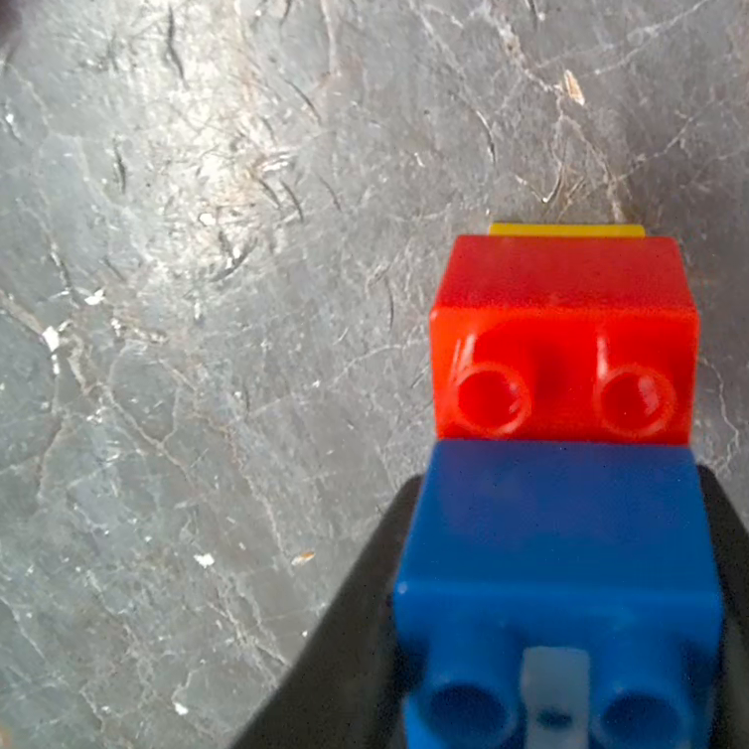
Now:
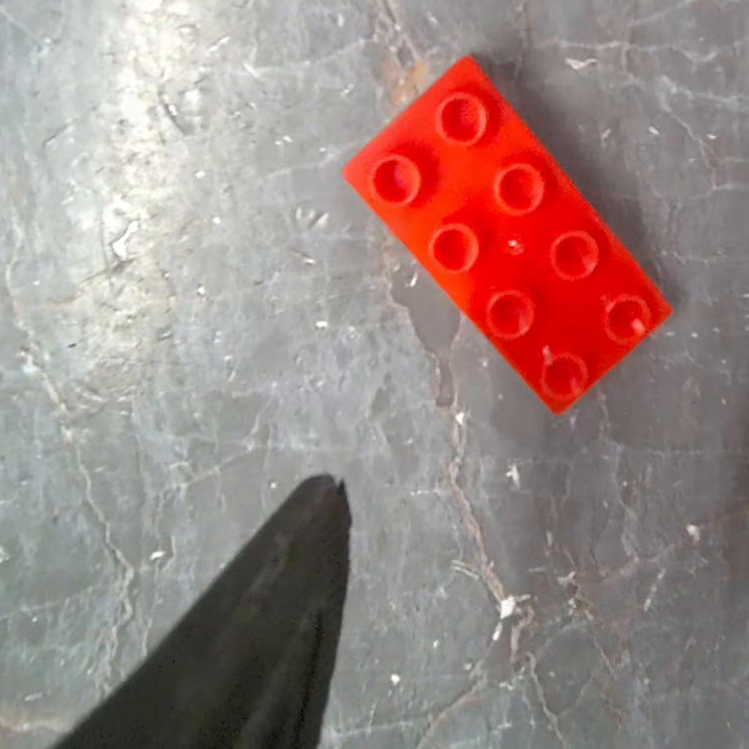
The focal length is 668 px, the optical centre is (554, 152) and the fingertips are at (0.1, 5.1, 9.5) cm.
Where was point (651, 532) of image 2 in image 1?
[161, 230]
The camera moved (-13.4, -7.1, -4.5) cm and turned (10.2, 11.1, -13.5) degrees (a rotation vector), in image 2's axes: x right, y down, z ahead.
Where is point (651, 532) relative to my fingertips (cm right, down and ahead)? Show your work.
In image 1: (161, 230)
Lens distortion: small
Without the rotation = (161, 230) rotated by (-10.2, -11.1, 13.5) degrees = (-77, 245)
Shift in x = -77 - 651 = -728 px
Pixels from centre = -77 - 554 = -631 px
Depth = (focal length * move right - pixels from centre * move ahead) / shift = (668 * (-13.4) - (-631) * (-4.5)) / (-728) = (-8951.2 - 2839.5) / (-728) = -11790.7 / (-728) = 16.2 cm
Right of the camera ≈ 2.4 cm
Down from the camera ≈ 8.6 cm
Offset = (right, down, depth) - fingertips = (2.4, 8.6, 16.2) - (0.1, 5.1, 9.5) = (2.3, 3.5, 6.7) cm
If I closed now, would that point be between the fingertips? no
